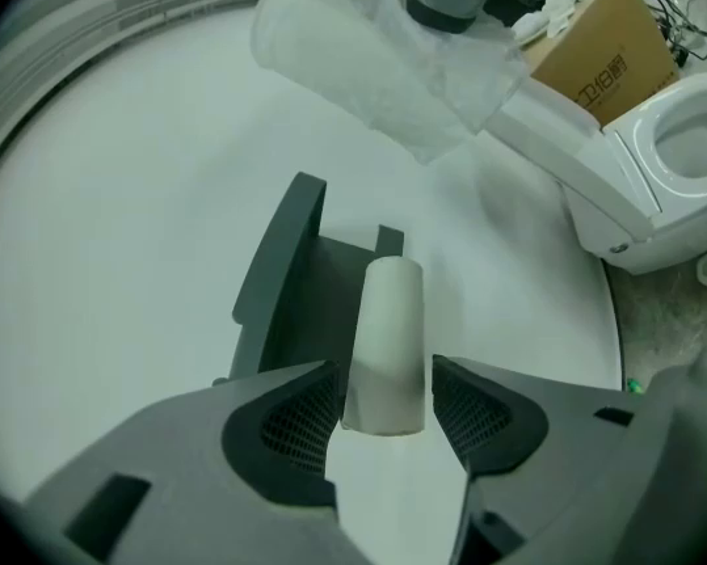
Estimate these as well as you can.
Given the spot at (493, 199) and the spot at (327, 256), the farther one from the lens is the spot at (493, 199).
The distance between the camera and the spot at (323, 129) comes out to 0.263 m.
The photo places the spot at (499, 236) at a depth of 0.262 m.
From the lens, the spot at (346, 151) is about 0.258 m away.
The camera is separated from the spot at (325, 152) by 0.250 m.
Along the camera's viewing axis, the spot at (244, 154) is 0.224 m out.
